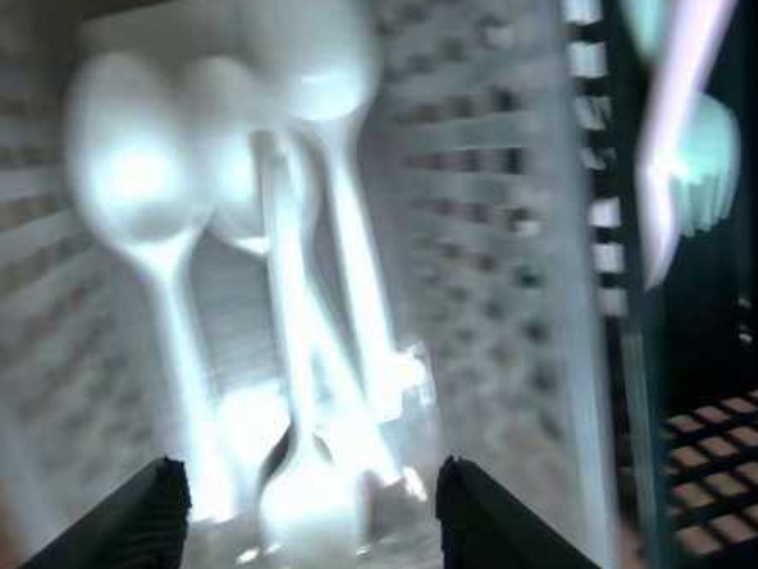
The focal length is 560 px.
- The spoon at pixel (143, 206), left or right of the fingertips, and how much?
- 2.1 inches left
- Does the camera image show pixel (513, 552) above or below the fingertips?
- below
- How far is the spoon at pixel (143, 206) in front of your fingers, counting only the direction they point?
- 4.2 inches
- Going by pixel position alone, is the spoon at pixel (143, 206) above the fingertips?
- yes
